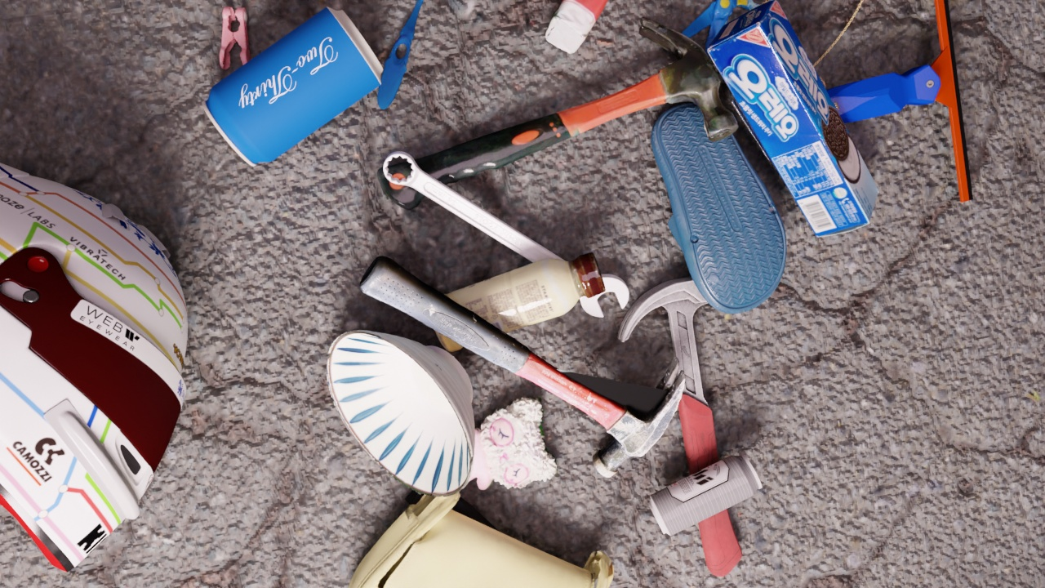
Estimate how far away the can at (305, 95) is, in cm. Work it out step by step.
Opposite edges: (223, 138), (364, 38)
Actual span: about 15.4 cm
Apparent span = sqrt((364 - 223)^2 + (138 - 38)^2) = 173 px
Focal length: about 750 px
Distance from the camera = focal length * actual span / apparent span = 750 * 15.4 / 173 = 66.8 cm
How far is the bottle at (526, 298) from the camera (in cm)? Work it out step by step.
Opposite edges: (454, 300), (594, 254)
Actual span: about 13.9 cm
Apparent span = sqrt((594 - 454)^2 + (300 - 254)^2) = 147 px
Distance from the camera = focal length * actual span / apparent span = 750 * 13.9 / 147 = 70.9 cm
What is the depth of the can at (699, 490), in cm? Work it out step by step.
Opposite edges: (655, 517), (755, 469)
Actual span: about 11.1 cm
Apparent span = sqrt((755 - 655)^2 + (517 - 469)^2) = 111 px
Distance from the camera = focal length * actual span / apparent span = 750 * 11.1 / 111 = 75.0 cm
